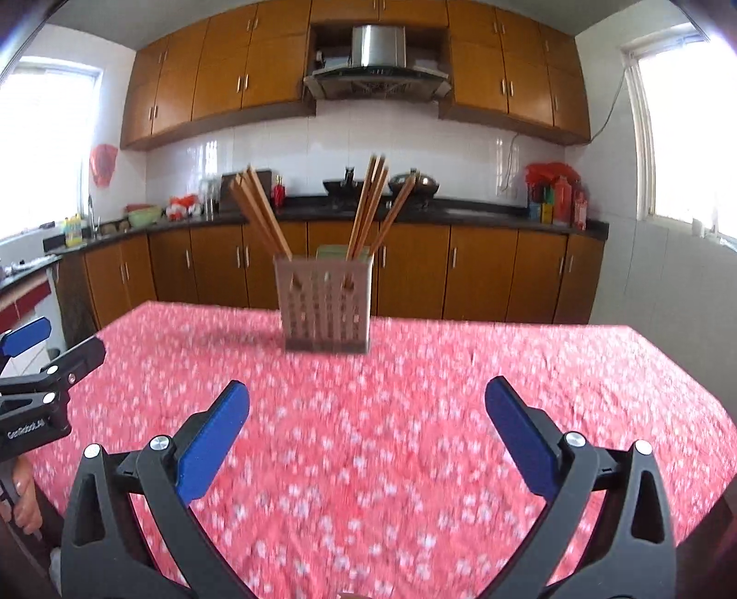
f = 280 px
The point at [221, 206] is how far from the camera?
Somewhere near 1852 mm.

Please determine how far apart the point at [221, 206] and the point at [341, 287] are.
Somewhere around 1945 mm.

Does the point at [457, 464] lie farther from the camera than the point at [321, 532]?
Yep

